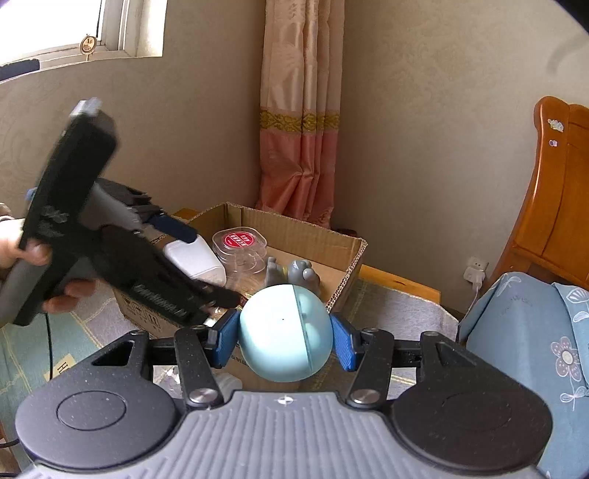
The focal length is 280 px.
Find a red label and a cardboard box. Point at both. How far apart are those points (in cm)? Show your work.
Red label: at (238, 238), depth ≈ 39.7 cm
Cardboard box: at (334, 253), depth ≈ 41.1 cm
Gap across the image ≈ 14.4 cm
Depth gap = 41.1 - 39.7 = 1.4 cm
Straight-line distance = sqrt(gap across the image^2 + depth gap^2) = sqrt(14.4^2 + 1.4^2) = 14.5 cm
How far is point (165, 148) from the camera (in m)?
0.552
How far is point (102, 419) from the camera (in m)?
0.040
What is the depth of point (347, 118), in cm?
92.5
